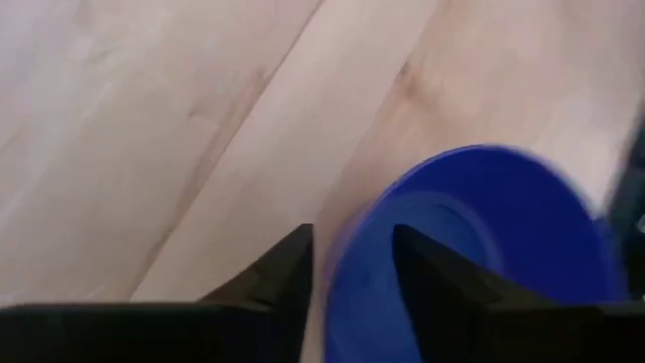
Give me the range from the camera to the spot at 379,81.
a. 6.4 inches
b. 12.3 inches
a. 6.4 inches
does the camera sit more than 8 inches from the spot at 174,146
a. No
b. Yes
a. No
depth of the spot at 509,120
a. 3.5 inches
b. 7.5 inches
b. 7.5 inches
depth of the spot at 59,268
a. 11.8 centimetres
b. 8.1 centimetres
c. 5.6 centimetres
a. 11.8 centimetres
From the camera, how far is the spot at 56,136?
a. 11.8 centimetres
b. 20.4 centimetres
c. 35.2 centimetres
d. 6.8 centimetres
a. 11.8 centimetres
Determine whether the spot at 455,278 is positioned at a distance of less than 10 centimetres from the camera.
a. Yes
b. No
a. Yes
